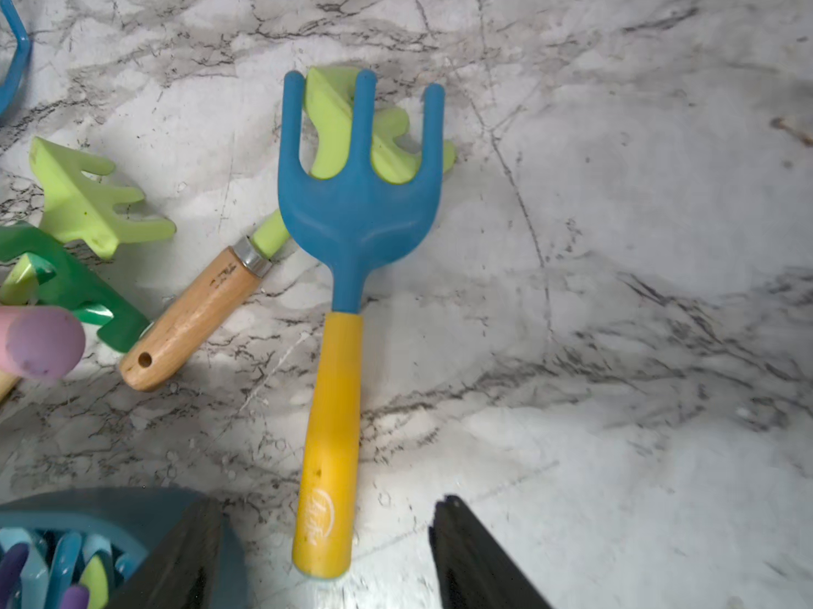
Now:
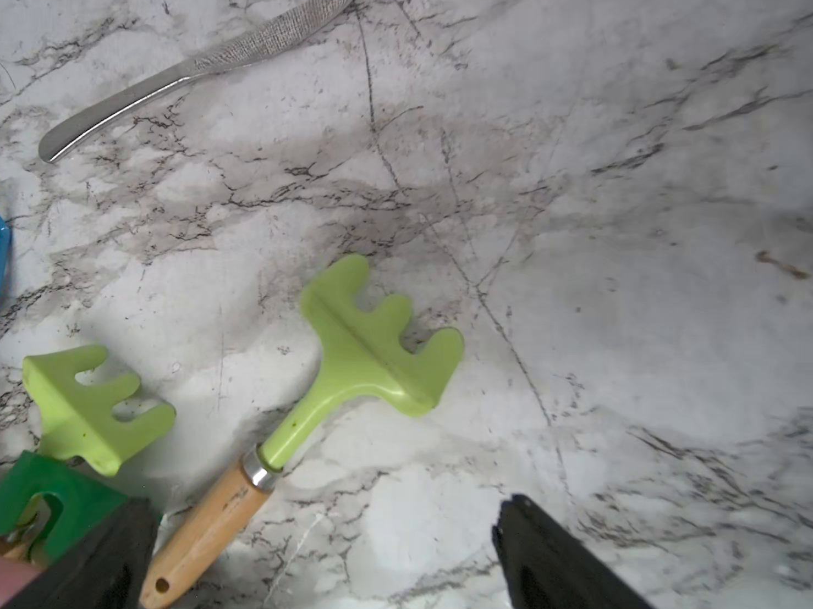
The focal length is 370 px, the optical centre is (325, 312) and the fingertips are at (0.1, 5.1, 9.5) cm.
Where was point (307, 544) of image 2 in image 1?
[289, 360]
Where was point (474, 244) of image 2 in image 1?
[495, 90]
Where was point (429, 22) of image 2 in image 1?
out of view
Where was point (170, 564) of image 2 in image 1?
[153, 340]
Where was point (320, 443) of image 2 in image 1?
[315, 268]
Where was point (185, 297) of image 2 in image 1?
[199, 120]
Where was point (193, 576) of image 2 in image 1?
[176, 358]
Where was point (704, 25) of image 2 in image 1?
out of view
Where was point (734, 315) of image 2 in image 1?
[739, 176]
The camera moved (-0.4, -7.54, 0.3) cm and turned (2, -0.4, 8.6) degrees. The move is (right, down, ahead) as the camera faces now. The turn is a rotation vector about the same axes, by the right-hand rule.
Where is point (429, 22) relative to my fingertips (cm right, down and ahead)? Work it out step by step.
Same point in image 1: out of view, so can't triangulate
Depth by eye ≈ 20.0 cm
Right of the camera ≈ 5.7 cm
Down from the camera ≈ -14.6 cm
Offset = (right, down, depth) - fingertips = (5.7, -14.6, 20.0) - (0.1, 5.1, 9.5) = (5.6, -19.7, 10.5) cm
Between the fingers? no
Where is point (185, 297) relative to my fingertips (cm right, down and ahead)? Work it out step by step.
Same point in image 1: (199, 120)
Lens distortion: small, but non-square pixels can throw off triangulation
Depth by eye ≈ 21.2 cm
Right of the camera = (x - centre x) * depth / focal length = (185 - 325) * 21.2 / 370 = -8.0 cm
Down from the camera = (y - centre y) * depth / focal length = (297 - 312) * 21.2 / 370 = -0.9 cm
Offset = (right, down, depth) - fingertips = (-8.0, -0.9, 21.2) - (0.1, 5.1, 9.5) = (-8.1, -6.0, 11.7) cm
Between the fingers? no
